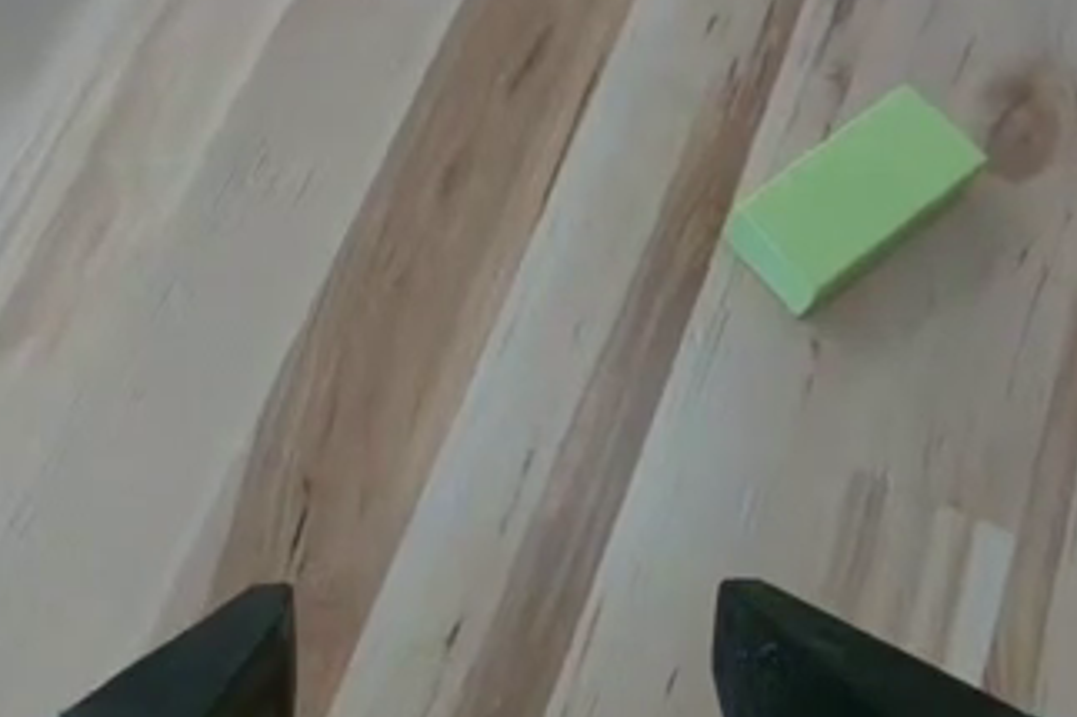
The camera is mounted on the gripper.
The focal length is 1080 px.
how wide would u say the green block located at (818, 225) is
~31 mm.
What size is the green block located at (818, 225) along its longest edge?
~62 mm.
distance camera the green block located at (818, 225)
~261 mm.
